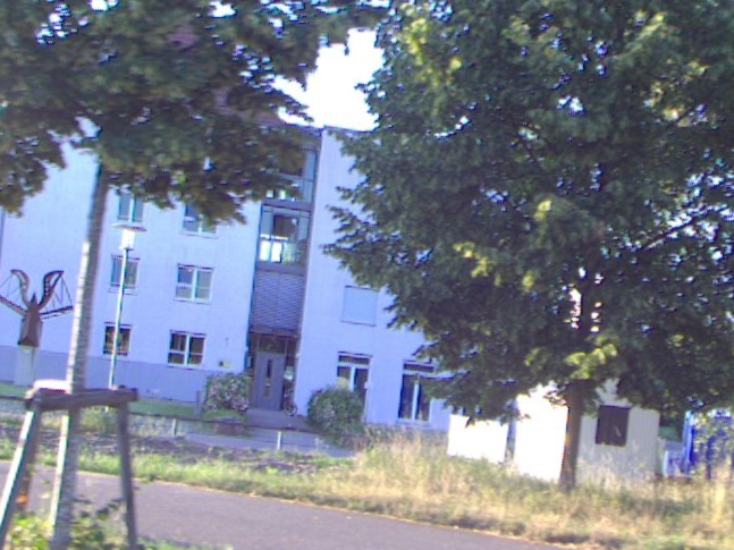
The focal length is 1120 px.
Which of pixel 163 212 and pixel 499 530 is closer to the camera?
pixel 163 212

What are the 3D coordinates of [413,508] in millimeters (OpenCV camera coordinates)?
(546, 2588, 12656)

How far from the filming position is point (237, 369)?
47798 millimetres

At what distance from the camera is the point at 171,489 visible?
1316cm

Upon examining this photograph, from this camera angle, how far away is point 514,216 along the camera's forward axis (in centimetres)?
1422

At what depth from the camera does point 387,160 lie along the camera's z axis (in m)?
13.1

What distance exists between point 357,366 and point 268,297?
15.8ft

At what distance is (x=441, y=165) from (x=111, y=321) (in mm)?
36134

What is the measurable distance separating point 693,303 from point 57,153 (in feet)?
28.2

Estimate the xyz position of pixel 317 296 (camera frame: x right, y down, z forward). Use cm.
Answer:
(-209, 96, 4853)

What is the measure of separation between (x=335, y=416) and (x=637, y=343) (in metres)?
26.0

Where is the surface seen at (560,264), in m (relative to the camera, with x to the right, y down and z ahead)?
(2.14, -0.10, 12.34)

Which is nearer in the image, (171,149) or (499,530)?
(171,149)

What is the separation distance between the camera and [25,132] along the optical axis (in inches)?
241

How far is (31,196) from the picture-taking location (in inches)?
271

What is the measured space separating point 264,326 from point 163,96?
43.0m

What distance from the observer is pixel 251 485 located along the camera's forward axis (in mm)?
13850

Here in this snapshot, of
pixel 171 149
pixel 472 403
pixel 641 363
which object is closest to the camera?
pixel 171 149

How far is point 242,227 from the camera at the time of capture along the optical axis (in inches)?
276

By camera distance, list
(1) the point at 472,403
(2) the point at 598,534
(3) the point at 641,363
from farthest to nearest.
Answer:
(1) the point at 472,403 > (3) the point at 641,363 > (2) the point at 598,534

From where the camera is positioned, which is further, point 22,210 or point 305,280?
point 305,280

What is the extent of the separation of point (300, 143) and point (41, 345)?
42045 millimetres

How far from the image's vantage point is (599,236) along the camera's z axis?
11.9 meters
